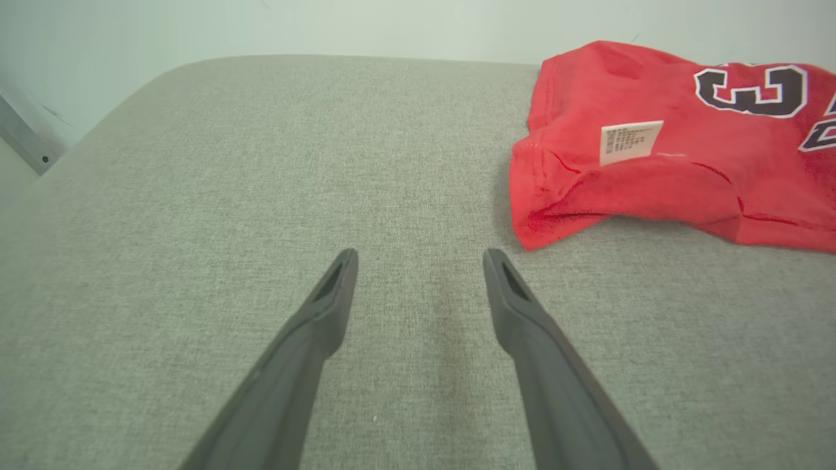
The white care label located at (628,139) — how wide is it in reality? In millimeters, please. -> I'd put it at 27mm.
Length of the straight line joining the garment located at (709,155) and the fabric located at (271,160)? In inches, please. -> I get 9.9in.
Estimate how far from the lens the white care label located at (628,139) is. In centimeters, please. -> The camera is 15.2cm from the white care label located at (628,139).
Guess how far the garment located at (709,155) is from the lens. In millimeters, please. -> I'd say 164mm.
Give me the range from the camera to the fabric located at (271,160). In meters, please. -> About 0.200m from the camera.
